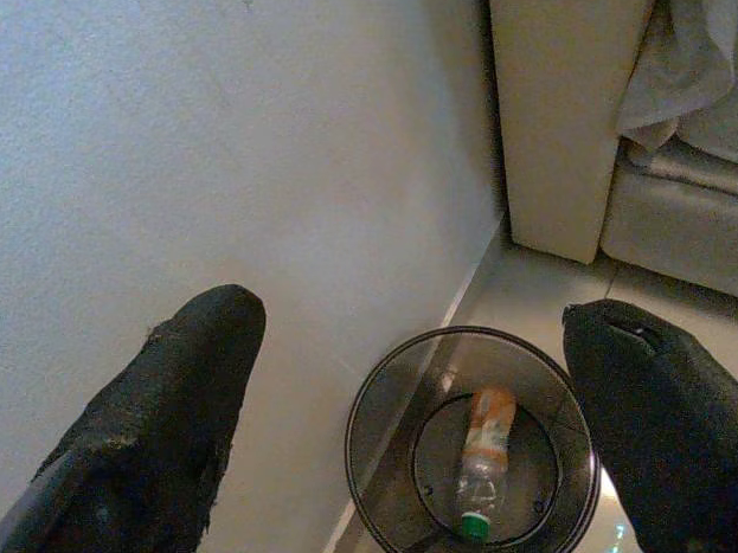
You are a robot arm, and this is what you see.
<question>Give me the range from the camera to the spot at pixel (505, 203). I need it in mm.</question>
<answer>It's about 728 mm away.</answer>
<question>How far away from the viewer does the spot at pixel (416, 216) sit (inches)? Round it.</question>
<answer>The depth is 19 in.</answer>
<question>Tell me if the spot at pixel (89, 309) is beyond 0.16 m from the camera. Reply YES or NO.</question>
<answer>YES</answer>
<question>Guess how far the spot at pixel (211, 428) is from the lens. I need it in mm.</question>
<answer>Depth: 74 mm.</answer>
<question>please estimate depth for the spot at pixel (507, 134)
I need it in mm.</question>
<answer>The spot at pixel (507, 134) sits about 587 mm away.</answer>
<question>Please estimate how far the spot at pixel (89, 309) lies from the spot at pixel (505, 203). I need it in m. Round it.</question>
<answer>They're about 0.62 m apart.</answer>
